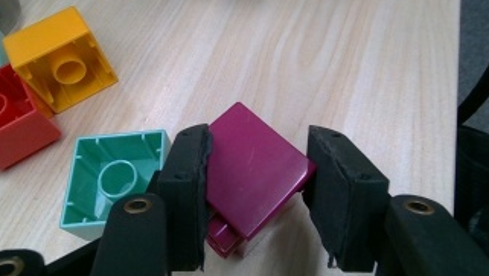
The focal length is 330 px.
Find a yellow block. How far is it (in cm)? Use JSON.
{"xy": [57, 60], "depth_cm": 13.2}
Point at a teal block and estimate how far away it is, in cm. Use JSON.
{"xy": [118, 160], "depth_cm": 12.1}
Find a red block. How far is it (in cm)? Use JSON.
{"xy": [2, 127], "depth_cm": 11.9}
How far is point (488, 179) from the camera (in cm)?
19.1
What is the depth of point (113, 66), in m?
0.161
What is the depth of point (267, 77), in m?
0.151
